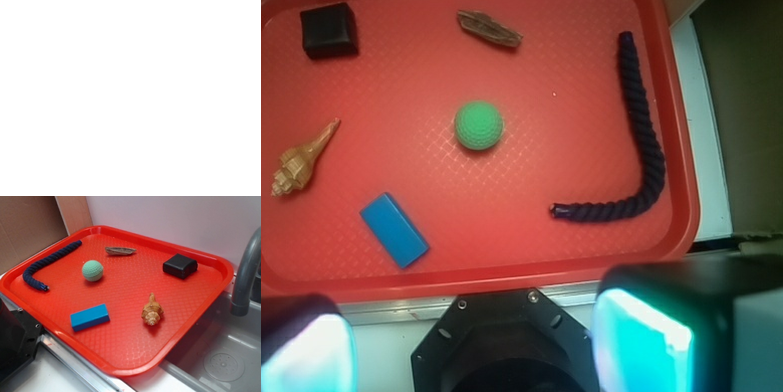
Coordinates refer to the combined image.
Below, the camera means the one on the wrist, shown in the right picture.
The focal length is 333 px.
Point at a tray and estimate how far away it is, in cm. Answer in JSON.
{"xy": [475, 276], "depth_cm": 27.7}
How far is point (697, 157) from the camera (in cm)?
30.6
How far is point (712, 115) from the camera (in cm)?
30.9
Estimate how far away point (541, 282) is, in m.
0.277
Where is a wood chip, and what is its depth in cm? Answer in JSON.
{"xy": [489, 30], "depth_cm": 30.0}
